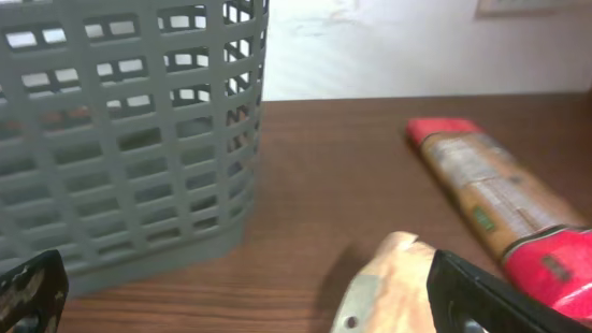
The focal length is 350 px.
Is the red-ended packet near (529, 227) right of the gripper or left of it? Easy: right.
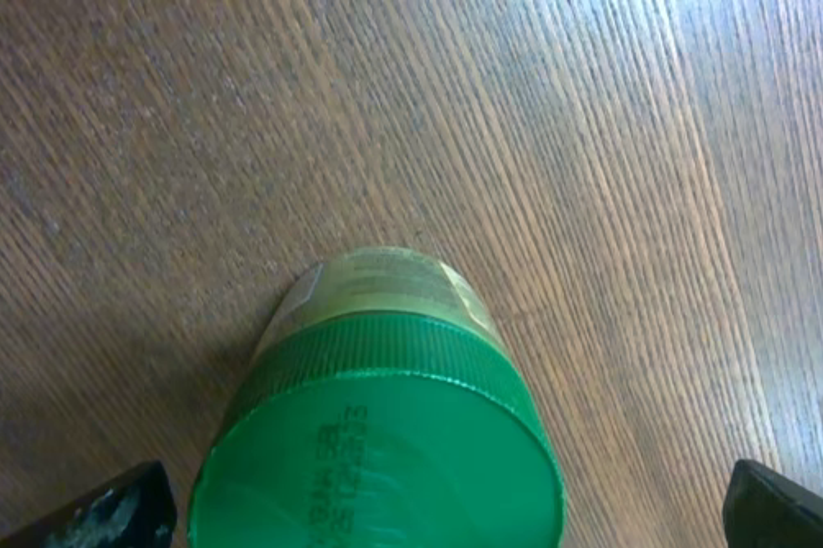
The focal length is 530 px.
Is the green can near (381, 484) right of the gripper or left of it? Easy: left.
